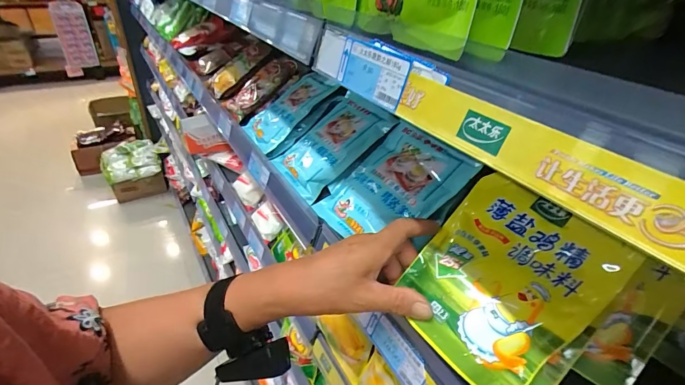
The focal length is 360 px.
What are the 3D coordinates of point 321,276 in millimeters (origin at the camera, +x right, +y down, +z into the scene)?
(-18, 74, 318)

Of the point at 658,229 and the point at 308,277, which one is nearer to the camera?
the point at 658,229

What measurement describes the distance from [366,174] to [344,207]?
55 mm

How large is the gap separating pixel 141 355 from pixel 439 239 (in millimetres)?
301

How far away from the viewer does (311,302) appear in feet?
1.03

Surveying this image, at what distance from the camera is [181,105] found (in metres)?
1.43

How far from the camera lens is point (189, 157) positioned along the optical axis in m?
1.57

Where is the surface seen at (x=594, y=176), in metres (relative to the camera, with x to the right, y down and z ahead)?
(0.114, -0.007, 0.163)

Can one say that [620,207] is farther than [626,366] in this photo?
No

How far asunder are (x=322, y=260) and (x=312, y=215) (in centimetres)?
19.0

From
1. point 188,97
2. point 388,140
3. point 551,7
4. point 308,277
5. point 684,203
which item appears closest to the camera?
point 684,203

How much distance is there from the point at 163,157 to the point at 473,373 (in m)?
2.58

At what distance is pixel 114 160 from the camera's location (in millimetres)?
2406

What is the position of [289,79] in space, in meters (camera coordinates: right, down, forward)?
(-0.111, -0.237, 0.757)

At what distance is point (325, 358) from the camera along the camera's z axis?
58.4cm

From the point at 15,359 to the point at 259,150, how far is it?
0.46 meters

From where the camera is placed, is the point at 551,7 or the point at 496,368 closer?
the point at 551,7

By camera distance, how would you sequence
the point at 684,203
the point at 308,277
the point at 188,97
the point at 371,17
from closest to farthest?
the point at 684,203 → the point at 371,17 → the point at 308,277 → the point at 188,97

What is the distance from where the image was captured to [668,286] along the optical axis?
0.962 ft

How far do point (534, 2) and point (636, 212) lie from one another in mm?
167

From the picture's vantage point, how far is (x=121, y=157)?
244.5cm

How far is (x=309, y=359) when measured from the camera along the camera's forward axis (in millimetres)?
730

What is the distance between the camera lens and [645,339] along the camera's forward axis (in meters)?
0.30
